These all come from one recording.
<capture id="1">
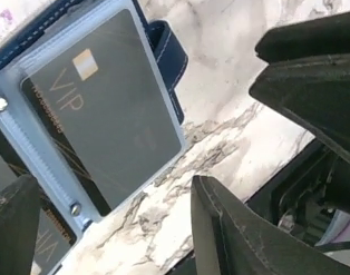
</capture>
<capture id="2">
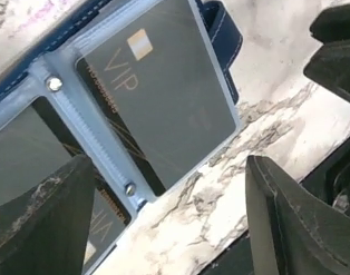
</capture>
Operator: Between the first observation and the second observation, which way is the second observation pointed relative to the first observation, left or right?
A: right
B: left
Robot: B
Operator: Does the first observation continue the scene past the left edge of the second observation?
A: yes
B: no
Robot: B
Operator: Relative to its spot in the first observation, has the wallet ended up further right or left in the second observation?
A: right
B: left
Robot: A
